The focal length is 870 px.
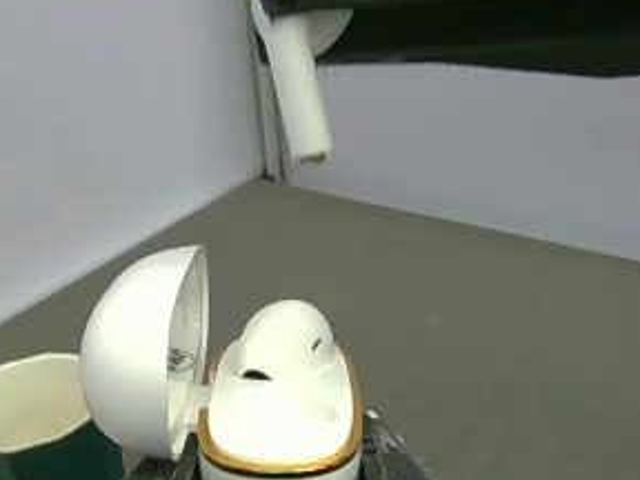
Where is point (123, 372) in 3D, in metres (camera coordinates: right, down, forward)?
(-0.025, 0.017, 0.109)

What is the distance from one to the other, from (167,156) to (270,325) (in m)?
0.803

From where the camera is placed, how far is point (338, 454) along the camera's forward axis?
4.37 inches

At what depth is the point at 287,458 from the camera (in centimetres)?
10.8

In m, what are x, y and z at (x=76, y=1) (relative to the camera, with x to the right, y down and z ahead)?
(-0.217, -0.210, 0.783)

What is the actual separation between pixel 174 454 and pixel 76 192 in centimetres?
73.7

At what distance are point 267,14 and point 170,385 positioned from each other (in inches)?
2.05

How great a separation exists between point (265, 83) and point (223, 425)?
0.903 meters

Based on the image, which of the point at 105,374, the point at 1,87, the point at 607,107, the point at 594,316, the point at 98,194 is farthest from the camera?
the point at 98,194

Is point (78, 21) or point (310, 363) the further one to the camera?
point (78, 21)

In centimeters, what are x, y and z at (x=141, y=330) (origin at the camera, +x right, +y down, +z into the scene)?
(-2.3, 1.2, 11.0)

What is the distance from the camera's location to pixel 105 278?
79.9cm

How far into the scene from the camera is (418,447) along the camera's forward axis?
1.827 ft

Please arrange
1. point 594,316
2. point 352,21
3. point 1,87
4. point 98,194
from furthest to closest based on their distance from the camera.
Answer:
point 98,194, point 1,87, point 594,316, point 352,21

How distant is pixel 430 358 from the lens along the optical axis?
0.648 meters

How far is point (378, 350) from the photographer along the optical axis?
66.2cm

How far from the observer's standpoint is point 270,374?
0.120 m

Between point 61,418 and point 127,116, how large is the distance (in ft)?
1.460

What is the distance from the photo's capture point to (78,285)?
0.794m

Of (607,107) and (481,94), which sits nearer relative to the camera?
(607,107)

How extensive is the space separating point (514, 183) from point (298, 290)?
257 mm

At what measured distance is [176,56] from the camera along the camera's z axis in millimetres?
894

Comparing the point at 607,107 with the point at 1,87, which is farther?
the point at 607,107
